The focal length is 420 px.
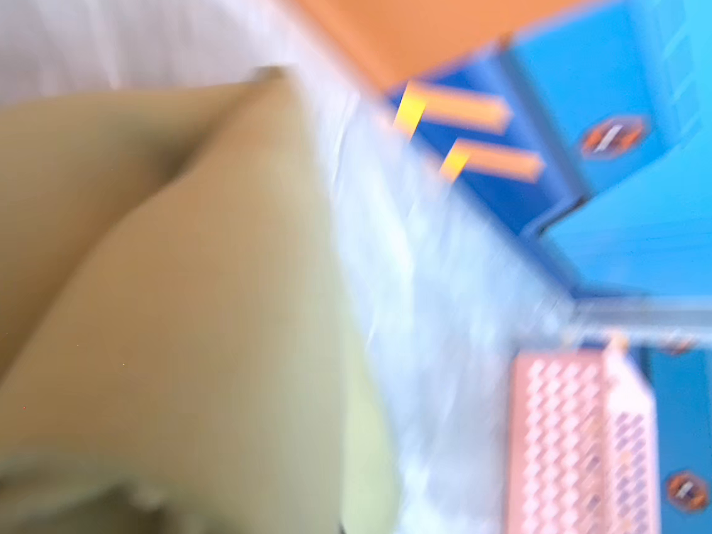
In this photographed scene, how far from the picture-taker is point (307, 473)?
8.3 centimetres

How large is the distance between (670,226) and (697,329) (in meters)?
0.273

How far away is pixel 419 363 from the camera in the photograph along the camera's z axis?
1.076 feet

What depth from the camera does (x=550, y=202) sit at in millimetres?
481

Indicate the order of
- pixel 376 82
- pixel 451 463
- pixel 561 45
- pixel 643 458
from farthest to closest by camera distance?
pixel 643 458 > pixel 451 463 > pixel 376 82 > pixel 561 45

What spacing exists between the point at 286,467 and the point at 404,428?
24.0cm

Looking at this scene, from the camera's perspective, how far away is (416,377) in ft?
1.058

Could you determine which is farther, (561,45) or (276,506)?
(561,45)

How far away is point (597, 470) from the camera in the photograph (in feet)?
1.326

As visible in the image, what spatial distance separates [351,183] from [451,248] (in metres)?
0.142

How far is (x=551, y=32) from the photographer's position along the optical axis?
0.284 meters

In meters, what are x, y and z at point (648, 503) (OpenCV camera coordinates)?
(0.337, 0.261, 0.574)

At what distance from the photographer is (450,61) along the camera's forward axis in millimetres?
312

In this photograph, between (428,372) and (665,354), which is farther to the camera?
(665,354)

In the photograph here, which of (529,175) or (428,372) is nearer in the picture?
(428,372)

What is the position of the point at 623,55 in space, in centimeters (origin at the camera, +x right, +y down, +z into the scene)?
(16.4, -12.5, 29.8)

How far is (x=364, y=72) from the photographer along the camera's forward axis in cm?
31.9

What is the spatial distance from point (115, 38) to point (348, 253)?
16.4cm

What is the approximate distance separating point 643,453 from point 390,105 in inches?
20.56

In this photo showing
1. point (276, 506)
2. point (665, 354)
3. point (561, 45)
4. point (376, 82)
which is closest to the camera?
point (276, 506)

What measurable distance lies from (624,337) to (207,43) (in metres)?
0.764

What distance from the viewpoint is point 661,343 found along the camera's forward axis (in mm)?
727

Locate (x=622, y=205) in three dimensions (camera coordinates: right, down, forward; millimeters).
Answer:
(256, -57, 471)
